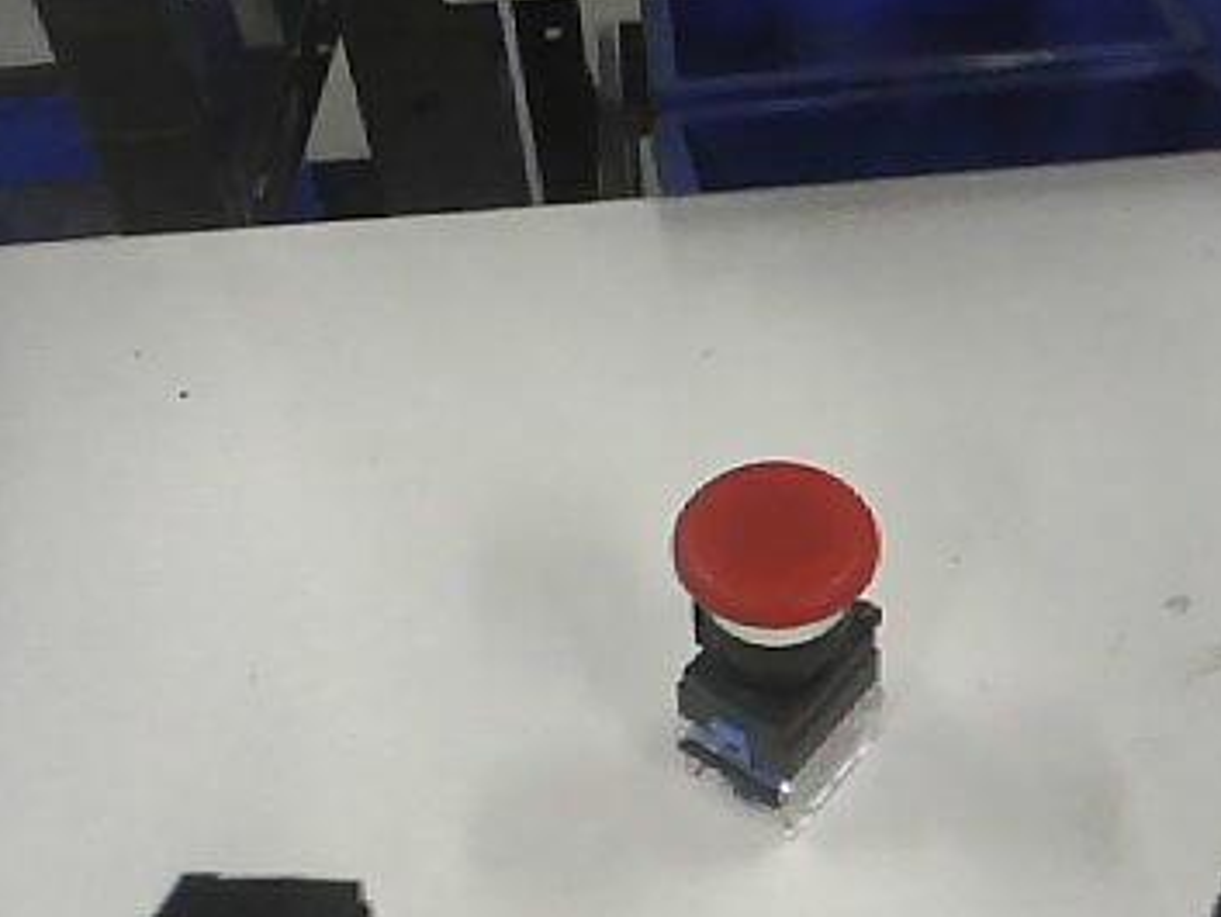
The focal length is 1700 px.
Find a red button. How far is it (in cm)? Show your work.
Position in the image: (779, 545)
Endpoints: (676, 545), (880, 545)
Apparent span = 880 - 676 = 204 px
Actual span ~ 3.7 cm
Depth = focal length * actual span / apparent span = 1700 * 3.7 / 204 = 30.8 cm
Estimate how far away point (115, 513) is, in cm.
41.7
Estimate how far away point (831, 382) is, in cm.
44.7
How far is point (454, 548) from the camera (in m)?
0.41
